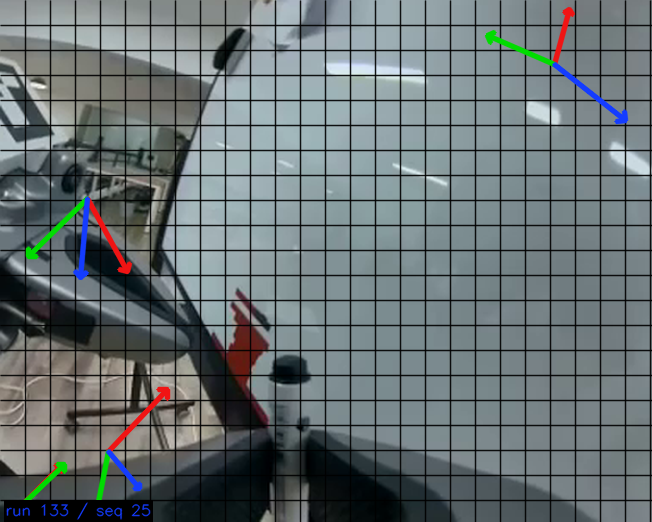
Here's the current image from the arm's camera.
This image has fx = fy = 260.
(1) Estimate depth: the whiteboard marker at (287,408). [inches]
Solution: 3.5
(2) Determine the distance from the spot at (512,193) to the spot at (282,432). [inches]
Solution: 7.4
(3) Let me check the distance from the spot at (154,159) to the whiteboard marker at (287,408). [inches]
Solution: 230.8
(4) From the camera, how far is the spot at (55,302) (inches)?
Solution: 2.7
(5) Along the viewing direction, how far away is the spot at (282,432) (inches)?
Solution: 3.5
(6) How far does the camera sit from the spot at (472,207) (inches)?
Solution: 6.6
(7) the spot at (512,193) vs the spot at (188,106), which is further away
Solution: spot at (188,106)
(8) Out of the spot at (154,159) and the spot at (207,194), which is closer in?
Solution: spot at (207,194)
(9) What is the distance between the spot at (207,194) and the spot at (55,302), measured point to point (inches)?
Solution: 18.3
